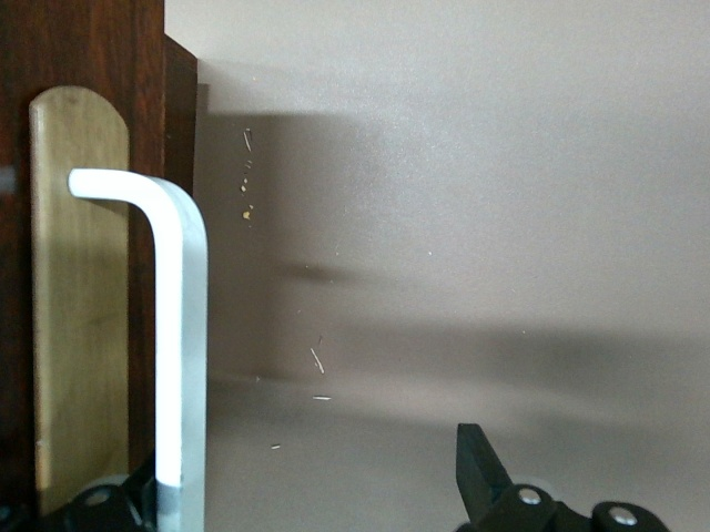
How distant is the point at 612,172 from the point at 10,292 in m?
0.258

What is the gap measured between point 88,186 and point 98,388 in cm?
5.8

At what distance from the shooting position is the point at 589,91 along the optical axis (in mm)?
224

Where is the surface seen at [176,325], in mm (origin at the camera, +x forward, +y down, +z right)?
(105, 13, -44)

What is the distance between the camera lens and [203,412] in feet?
0.386

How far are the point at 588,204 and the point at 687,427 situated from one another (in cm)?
13.2

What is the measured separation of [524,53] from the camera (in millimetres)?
229

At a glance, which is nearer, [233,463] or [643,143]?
[643,143]

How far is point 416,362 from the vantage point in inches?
10.18

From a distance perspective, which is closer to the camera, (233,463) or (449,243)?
(449,243)

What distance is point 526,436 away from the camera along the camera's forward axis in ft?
0.815

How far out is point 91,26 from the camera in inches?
4.70

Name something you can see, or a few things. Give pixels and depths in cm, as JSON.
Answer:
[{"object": "handle bar", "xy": [179, 355], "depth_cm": 10.6}]

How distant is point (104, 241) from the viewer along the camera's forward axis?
123 millimetres

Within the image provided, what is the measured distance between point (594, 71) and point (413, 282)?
14.7 cm

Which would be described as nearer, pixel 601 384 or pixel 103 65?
pixel 103 65

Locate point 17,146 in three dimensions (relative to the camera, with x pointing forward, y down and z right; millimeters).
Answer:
(105, -31, -84)

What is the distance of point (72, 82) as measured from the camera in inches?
4.56
